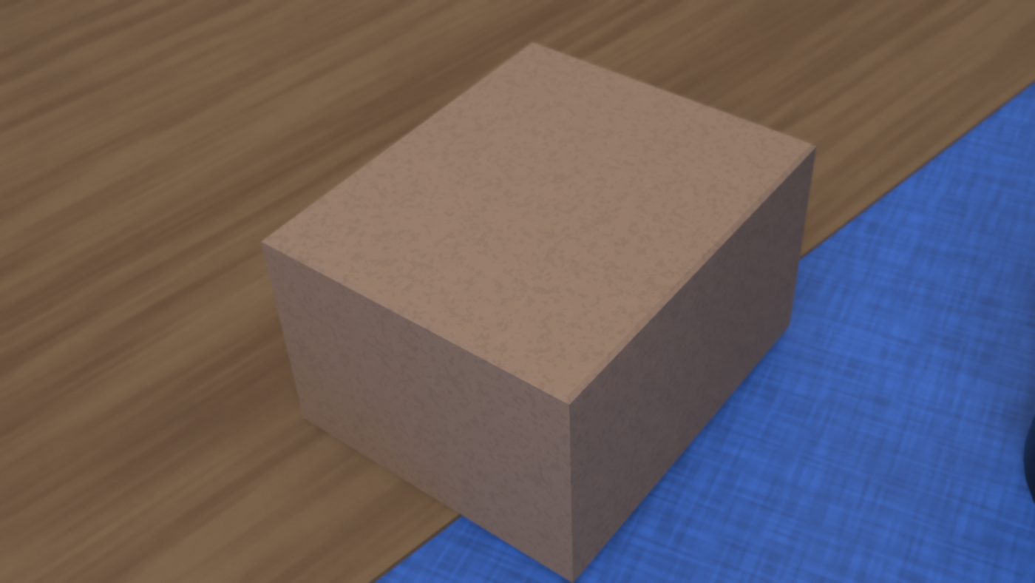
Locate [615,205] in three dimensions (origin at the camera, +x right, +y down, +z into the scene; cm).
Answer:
(1.7, -1.5, 21.7)

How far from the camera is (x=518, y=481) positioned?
0.21 m

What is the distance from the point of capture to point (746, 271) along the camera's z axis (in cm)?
22.4

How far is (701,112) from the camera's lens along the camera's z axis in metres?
0.24

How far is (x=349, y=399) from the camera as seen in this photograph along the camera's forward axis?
22.9cm

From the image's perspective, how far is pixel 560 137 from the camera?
0.23m

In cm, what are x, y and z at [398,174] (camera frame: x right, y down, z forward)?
(-2.2, -2.2, 22.6)

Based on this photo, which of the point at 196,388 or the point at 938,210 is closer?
the point at 196,388

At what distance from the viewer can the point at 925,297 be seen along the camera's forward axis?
268 millimetres

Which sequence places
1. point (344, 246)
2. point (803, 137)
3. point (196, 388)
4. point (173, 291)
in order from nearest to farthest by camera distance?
point (344, 246) < point (196, 388) < point (173, 291) < point (803, 137)

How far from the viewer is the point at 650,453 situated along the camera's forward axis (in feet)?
0.72

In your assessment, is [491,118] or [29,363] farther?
[29,363]

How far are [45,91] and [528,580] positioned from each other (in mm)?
212

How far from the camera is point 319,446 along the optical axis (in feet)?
0.79

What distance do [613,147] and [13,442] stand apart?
0.13 metres

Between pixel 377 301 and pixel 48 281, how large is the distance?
117 millimetres

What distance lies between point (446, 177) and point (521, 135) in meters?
0.02
